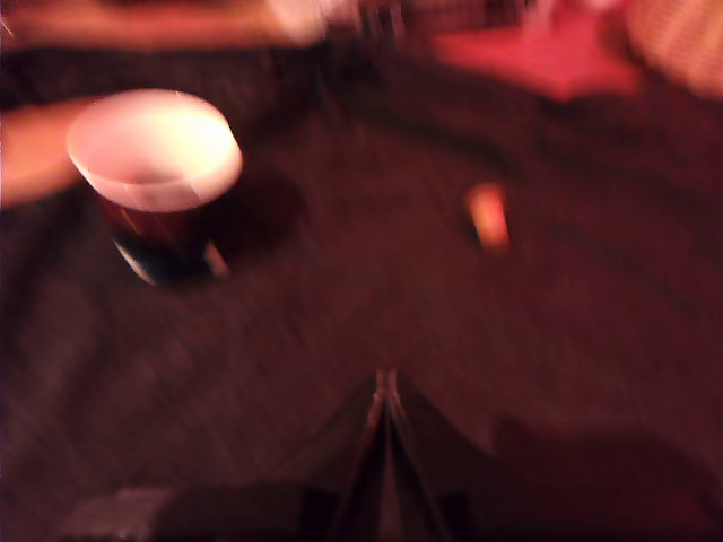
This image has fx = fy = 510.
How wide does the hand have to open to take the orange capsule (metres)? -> Around 0.028 meters across.
